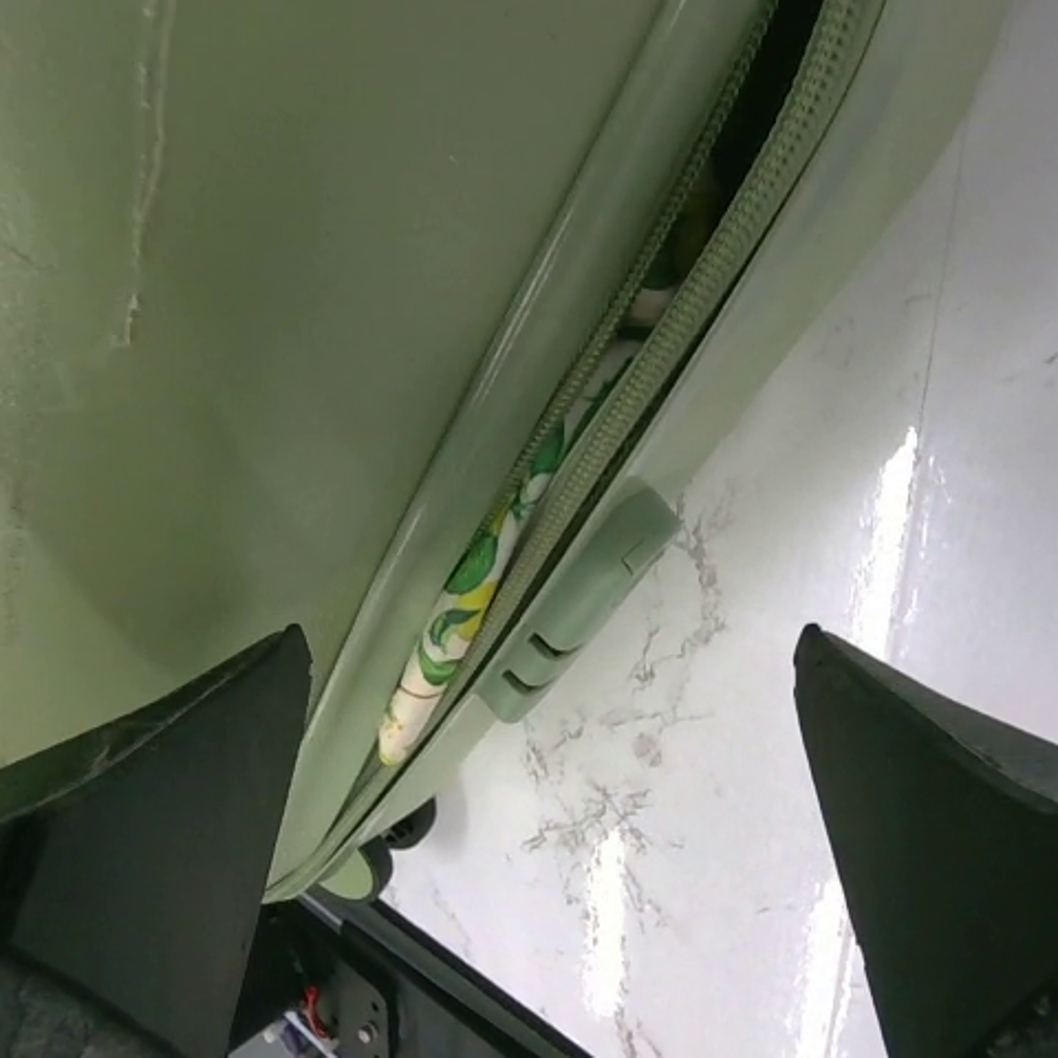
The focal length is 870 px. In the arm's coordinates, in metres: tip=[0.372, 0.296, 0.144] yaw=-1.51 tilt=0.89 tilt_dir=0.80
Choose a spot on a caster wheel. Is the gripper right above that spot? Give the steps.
Caster wheel: at (366, 871)
Spot straight below the gripper: (849, 510)
Offset right in the image ≈ -0.186 m
Offset up in the image ≈ -0.183 m
Image right, in the arm's axes = (cos(yaw), sin(yaw)) = (cos(-1.51), sin(-1.51)) = (0.061, -0.998)
Image up, in the arm's axes = (-sin(yaw), cos(yaw)) = (0.998, 0.061)
Move = offset right × image right + offset up × image up = -0.186 × (0.061, -0.998) + (-0.183) × (0.998, 0.061) = (-0.194, 0.174) m
Goal = tip + move = (0.372, 0.296) + (-0.194, 0.174) = (0.178, 0.470) m
Length of the move = √((-0.194)² + 0.174²) = 0.261 m
Lined up (within 0.02 m)? 0.261 ≥ 0.02, so no
